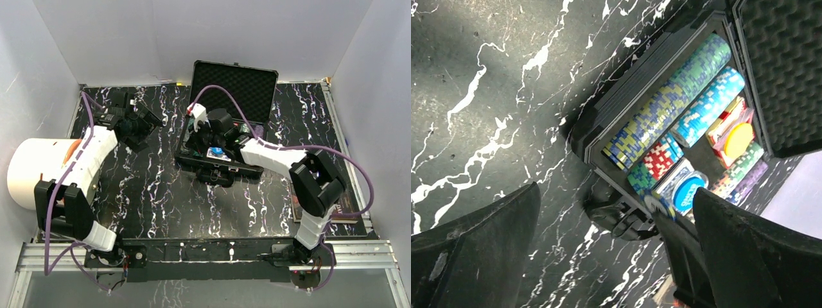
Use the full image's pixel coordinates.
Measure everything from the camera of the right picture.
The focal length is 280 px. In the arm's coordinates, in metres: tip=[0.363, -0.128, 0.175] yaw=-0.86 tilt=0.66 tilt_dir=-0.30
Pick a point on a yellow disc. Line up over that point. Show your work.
Yellow disc: at (738, 139)
Where the gripper would land: (523, 102)
Error right in the image ≈ 0.240 m
Error up in the image ≈ -0.074 m
Image right, in the arm's axes = (cos(yaw), sin(yaw)) = (cos(-0.86), sin(-0.86)) = (0.652, -0.758)
Image up, in the arm's axes = (-sin(yaw), cos(yaw)) = (0.758, 0.652)
Move = error right × image right + error up × image up = 0.240 × (0.652, -0.758) + (-0.074) × (0.758, 0.652) = (0.100, -0.230) m
Goal = tip + move = (0.363, -0.128) + (0.100, -0.230) = (0.463, -0.358) m
Length of the move = √(0.100² + (-0.230)²) = 0.251 m
Lined up already (within 0.02 m)? 0.251 ≥ 0.02, so no
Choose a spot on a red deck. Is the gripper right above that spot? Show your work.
Red deck: at (725, 125)
Where the gripper would land: (523, 102)
Error right in the image ≈ 0.228 m
Error up in the image ≈ -0.056 m
Image right, in the arm's axes = (cos(yaw), sin(yaw)) = (cos(-0.86), sin(-0.86)) = (0.652, -0.758)
Image up, in the arm's axes = (-sin(yaw), cos(yaw)) = (0.758, 0.652)
Move = error right × image right + error up × image up = 0.228 × (0.652, -0.758) + (-0.056) × (0.758, 0.652) = (0.106, -0.209) m
Goal = tip + move = (0.363, -0.128) + (0.106, -0.209) = (0.469, -0.337) m
Length of the move = √(0.106² + (-0.209)²) = 0.234 m
Lined up (within 0.02 m)? 0.234 ≥ 0.02, so no
